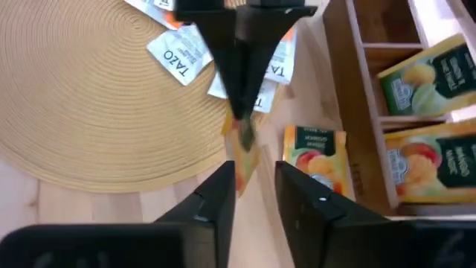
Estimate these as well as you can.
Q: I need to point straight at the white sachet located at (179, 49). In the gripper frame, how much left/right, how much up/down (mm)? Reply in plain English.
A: It's 72 mm to the left and 49 mm up.
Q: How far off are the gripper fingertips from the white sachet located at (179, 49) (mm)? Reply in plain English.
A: Estimated at 204 mm.
